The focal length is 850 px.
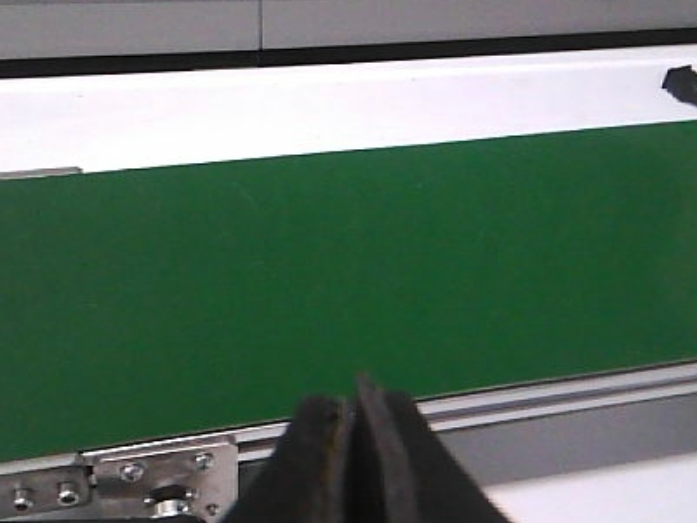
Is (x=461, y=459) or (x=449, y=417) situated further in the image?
(x=461, y=459)

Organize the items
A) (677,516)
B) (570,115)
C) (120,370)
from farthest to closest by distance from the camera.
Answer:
(570,115)
(677,516)
(120,370)

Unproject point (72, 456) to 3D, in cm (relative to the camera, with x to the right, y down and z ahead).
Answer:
(-9.4, 6.6, 29.3)

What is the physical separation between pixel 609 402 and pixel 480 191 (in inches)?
4.60

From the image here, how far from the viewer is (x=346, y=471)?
0.094 metres

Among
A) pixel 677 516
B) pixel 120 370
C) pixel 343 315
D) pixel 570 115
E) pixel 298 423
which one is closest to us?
pixel 298 423

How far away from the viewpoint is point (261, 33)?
1.920 ft

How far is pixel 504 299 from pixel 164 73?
324 mm

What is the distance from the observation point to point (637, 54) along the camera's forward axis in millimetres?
635

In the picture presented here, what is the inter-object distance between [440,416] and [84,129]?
1.036 ft

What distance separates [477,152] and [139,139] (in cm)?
21.7

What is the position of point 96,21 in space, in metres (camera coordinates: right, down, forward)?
(-0.162, -0.154, 0.553)

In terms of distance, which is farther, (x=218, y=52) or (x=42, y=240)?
(x=218, y=52)

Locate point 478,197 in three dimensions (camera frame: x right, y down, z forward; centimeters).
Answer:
(6.2, -3.1, 40.6)

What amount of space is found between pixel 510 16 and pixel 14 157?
0.348 m

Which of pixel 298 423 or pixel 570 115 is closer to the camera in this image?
pixel 298 423

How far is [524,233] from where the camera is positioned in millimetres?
390

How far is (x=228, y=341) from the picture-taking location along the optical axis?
1.098 feet

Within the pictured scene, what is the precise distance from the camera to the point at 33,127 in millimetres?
528

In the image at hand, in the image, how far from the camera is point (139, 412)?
30.8cm

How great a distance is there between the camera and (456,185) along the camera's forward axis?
1.350ft

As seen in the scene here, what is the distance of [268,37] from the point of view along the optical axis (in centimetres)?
58.8

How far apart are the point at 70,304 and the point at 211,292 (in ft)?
0.181
